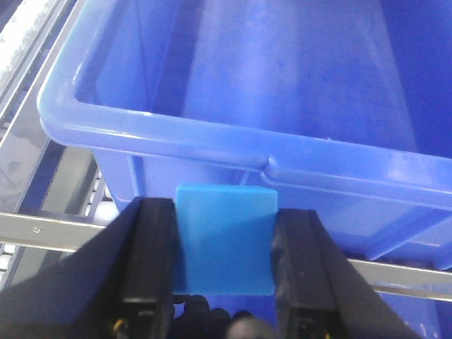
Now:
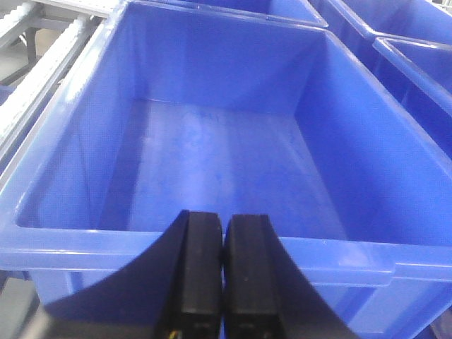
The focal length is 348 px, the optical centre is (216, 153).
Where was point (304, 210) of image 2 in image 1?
[372, 111]
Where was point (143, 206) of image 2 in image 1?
[199, 89]
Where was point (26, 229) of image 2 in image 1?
[85, 104]
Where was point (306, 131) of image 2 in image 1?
[393, 17]
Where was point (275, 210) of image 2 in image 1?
[339, 108]
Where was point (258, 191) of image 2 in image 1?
[324, 85]
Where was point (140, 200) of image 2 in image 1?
[196, 82]
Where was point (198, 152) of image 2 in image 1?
[261, 34]
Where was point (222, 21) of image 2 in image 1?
out of view
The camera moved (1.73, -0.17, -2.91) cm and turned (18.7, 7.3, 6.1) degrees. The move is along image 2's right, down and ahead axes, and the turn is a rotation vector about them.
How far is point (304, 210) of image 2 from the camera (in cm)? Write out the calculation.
Same point in image 1: (372, 111)
Lens distortion: small
Corrected for the turn = (372, 111) rotated by (-18.7, -7.3, -6.1) degrees = (323, 211)
Shift in x = 323 - 304 = 19 px
Pixels from centre = 323 - 216 = 107 px
Depth = (focal length * move right - pixels from centre * move ahead) / shift = (348 * 1.73 - 107 * (-2.91)) / 19 = (602.04 - (-311.37)) / 19 = 913.41 / 19 = 48.1 cm
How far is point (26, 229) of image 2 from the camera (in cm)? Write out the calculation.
Same point in image 1: (85, 104)
Lens distortion: small
Corrected for the turn = (85, 104) rotated by (-18.7, -7.3, -6.1) degrees = (30, 237)
Shift in y = 237 - 229 = 8 px, too small to triangulate
Depth ≈ 19.1 cm
